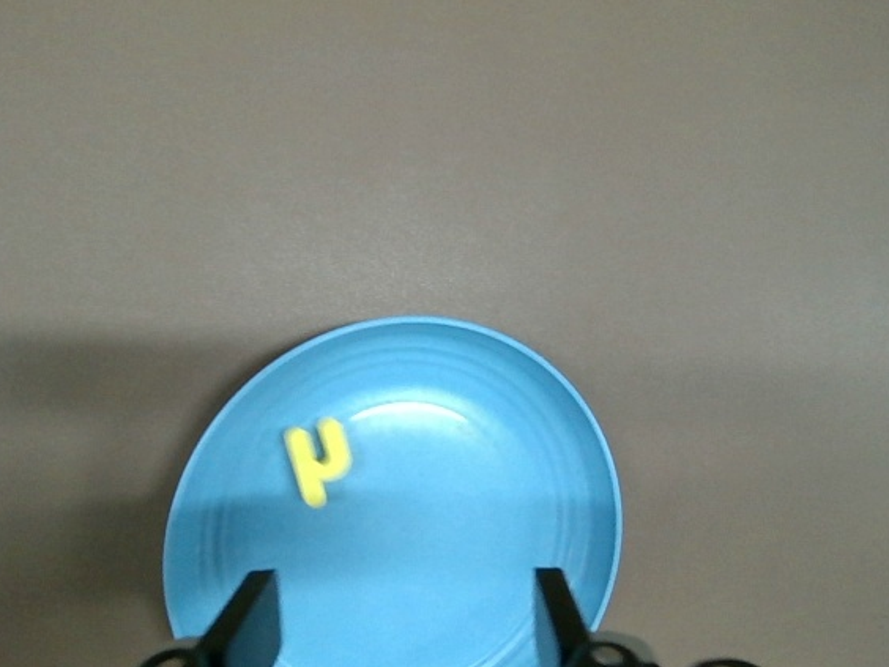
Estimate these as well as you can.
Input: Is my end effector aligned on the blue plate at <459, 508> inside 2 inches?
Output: yes
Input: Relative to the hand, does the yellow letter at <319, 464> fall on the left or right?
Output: left
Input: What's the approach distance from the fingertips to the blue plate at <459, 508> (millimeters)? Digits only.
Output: 120
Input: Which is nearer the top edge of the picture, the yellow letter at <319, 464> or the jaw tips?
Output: the yellow letter at <319, 464>
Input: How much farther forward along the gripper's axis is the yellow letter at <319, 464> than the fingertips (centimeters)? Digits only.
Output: 9.7
